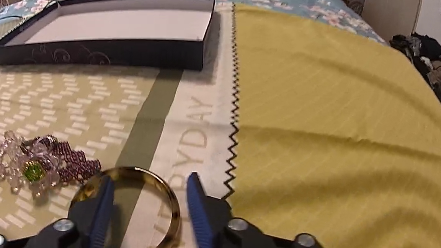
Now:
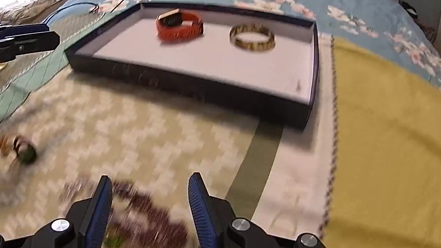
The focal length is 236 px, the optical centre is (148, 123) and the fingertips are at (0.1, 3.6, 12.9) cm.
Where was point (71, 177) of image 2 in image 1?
[0, 141]
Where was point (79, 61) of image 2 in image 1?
[3, 55]
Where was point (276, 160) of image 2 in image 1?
[177, 93]
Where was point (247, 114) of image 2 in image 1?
[148, 67]
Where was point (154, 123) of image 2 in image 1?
[68, 87]
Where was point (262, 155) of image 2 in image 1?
[164, 91]
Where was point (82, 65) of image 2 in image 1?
[6, 58]
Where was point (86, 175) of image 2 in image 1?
[12, 136]
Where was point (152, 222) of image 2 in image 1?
[70, 160]
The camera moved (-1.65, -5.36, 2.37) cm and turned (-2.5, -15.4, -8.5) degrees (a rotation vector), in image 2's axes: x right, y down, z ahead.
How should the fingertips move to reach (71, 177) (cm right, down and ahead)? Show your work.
In image 1: (0, 141)
Lens distortion: large, but it has little effect on this depth
With the camera's turn undone = (0, 141) rotated by (2.5, 15.4, 8.5) degrees = (77, 114)
Parallax in y = 114 - 177 = -63 px
Pixels from centre = 114 - 123 = -9 px
Depth = (focal length * move down - pixels from centre * move ahead) / parallax = (236 * (-5.36) - (-9) * 2.37) / (-63) = (-1264.96 - (-21.33)) / (-63) = -1243.63 / (-63) = 19.7 cm
Right of the camera ≈ -6.8 cm
Down from the camera ≈ 4.8 cm
From the fingertips = (right, down, depth) - fingertips = (-6.8, 4.8, 19.7) - (0.1, 3.6, 12.9) = (-6.9, 1.2, 6.8) cm
Between the fingers? no
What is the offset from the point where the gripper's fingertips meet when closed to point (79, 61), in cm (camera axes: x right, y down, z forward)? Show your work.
In image 1: (3, 55)
Lens distortion: too large to triangulate
Estimated depth ≈ 29.2 cm
Right of the camera ≈ -9.1 cm
Down from the camera ≈ -8.2 cm
From the fingertips = (right, down, depth) - fingertips = (-9.1, -8.2, 29.2) - (0.1, 3.6, 12.9) = (-9.2, -11.8, 16.3) cm
Between the fingers? no
